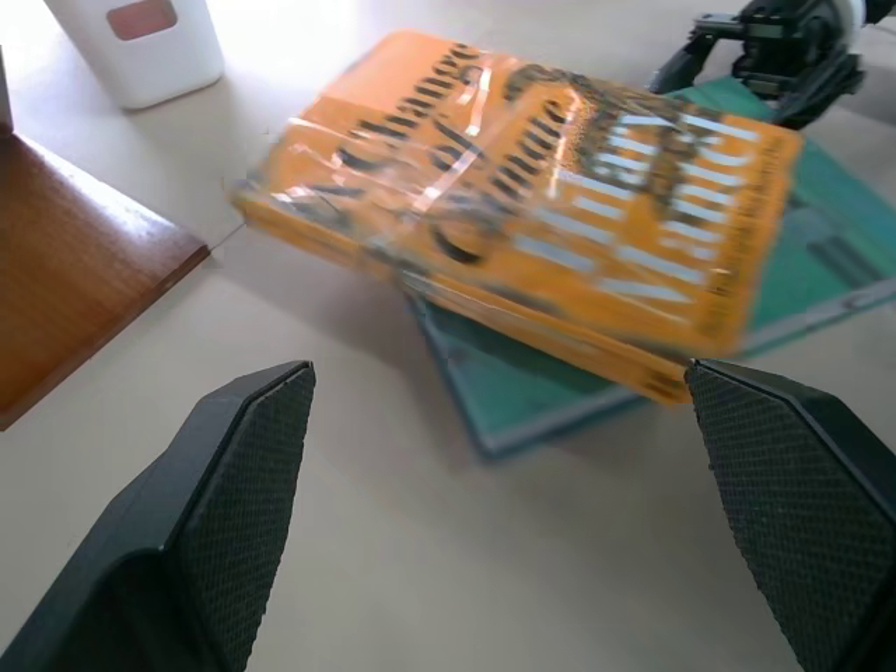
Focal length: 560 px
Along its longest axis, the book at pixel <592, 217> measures 20.0 centimetres.
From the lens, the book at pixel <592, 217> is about 20.8 centimetres away.
